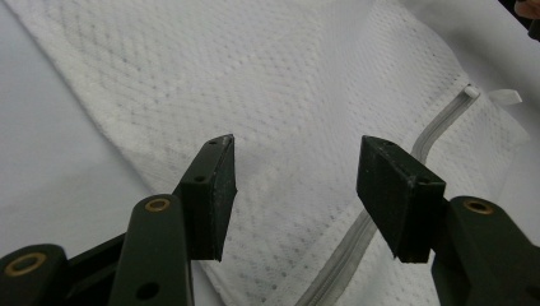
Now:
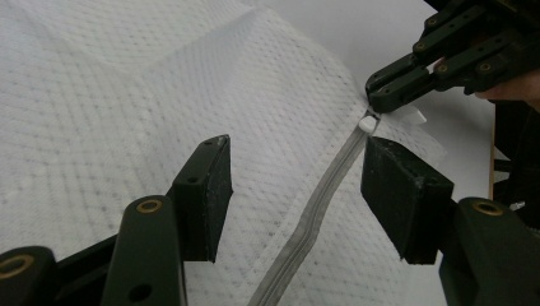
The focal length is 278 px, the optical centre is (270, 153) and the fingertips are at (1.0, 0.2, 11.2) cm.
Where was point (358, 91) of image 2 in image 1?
[462, 67]
